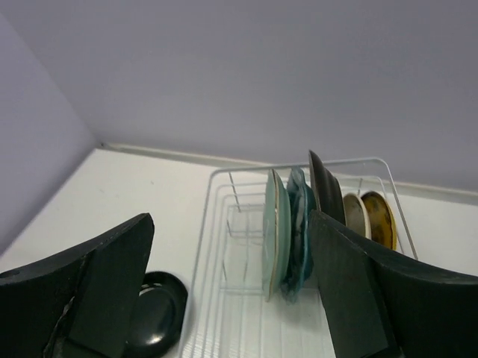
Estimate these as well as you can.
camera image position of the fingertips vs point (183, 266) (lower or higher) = Higher.
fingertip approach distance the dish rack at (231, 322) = 5 cm.
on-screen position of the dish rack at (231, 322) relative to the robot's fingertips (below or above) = Below.
